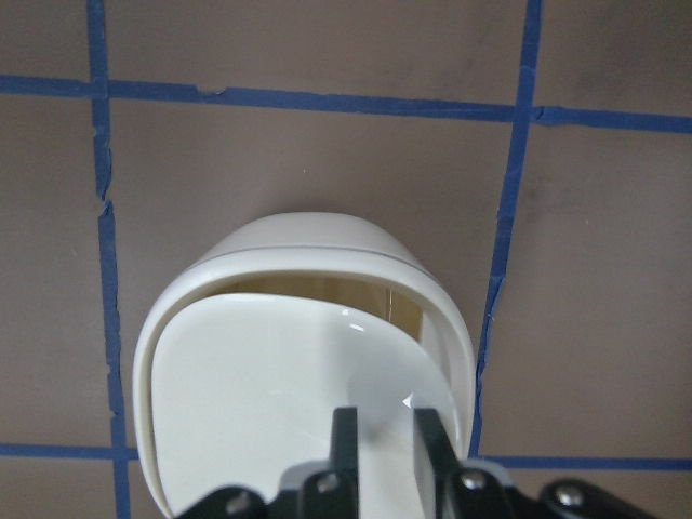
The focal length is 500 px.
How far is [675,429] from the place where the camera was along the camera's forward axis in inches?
14.11

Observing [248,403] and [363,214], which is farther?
[363,214]

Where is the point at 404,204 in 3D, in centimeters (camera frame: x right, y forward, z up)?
(3.2, 30.6, 3.1)

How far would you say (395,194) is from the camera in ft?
0.998

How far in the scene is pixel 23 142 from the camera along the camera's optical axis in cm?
28.5

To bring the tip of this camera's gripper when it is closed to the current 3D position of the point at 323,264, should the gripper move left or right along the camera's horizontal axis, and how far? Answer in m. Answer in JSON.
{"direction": "left", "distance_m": 0.021}

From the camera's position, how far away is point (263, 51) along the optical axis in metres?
0.279

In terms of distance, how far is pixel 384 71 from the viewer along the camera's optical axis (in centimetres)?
28.5

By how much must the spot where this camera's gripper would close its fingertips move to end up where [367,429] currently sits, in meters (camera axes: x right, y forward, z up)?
(-0.006, 0.017, -0.001)

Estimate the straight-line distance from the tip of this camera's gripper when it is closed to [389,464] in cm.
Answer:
2.4

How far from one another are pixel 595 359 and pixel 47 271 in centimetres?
36.0

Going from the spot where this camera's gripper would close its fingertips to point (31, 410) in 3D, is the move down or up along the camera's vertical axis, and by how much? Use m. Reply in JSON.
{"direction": "down", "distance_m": 0.043}

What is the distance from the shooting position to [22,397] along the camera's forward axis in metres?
0.328

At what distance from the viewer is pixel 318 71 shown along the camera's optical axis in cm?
28.3

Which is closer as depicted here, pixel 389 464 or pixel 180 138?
pixel 389 464

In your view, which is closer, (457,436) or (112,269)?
(457,436)

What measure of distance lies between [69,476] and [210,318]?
26.4cm

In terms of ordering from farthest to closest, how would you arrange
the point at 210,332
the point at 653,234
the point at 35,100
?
the point at 653,234
the point at 35,100
the point at 210,332

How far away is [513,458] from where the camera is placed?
1.175 ft

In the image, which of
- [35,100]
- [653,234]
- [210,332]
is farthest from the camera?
[653,234]

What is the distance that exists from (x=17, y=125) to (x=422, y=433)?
0.922ft

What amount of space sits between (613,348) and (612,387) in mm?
30

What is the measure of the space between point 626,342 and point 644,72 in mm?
173

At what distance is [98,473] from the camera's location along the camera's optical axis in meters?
0.345

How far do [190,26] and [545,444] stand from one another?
1.165 feet

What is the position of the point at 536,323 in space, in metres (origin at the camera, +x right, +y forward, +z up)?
(0.122, 0.332, -0.045)

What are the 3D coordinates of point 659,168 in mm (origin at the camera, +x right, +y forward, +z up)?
(190, 308, 54)
